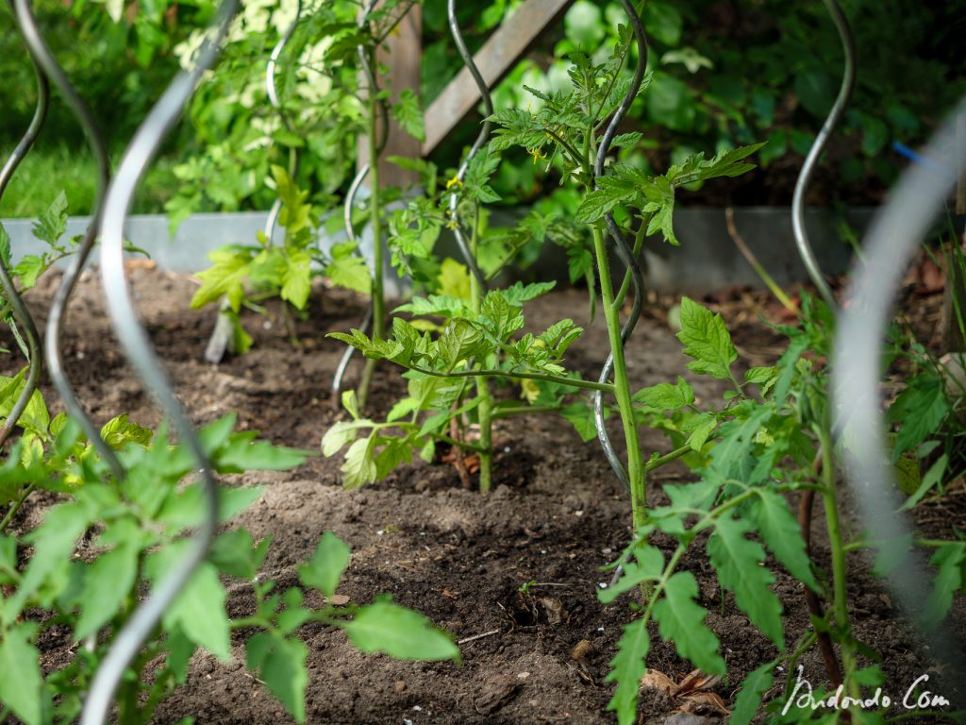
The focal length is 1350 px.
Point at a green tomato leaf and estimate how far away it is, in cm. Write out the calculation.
Pixel: (746, 575)
Edges: (719, 517), (782, 649)
Size in the image = √((782 - 719)² + (649 - 517)²) = 146 px
Real size ≈ 9.5 cm
Distance = focal length × real size / size in the image = 1350 × 9.5 / 146 = 87.8 cm
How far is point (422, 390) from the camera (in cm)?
127.5
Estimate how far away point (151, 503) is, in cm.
83.3
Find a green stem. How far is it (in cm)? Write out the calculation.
Pixel: (374, 232)
Edges: (363, 406), (374, 52)
Size in the image = √((374 - 363)² + (406 - 52)²) = 354 px
Real size ≈ 39.1 cm
Distance = focal length × real size / size in the image = 1350 × 39.1 / 354 = 149.1 cm
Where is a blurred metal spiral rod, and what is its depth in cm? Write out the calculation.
Pixel: (369, 312)
Edges: (336, 405), (359, 169)
Size in the image = √((359 - 336)² + (405 - 169)²) = 237 px
Real size ≈ 26.3 cm
Distance = focal length × real size / size in the image = 1350 × 26.3 / 237 = 149.8 cm
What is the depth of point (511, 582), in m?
1.200
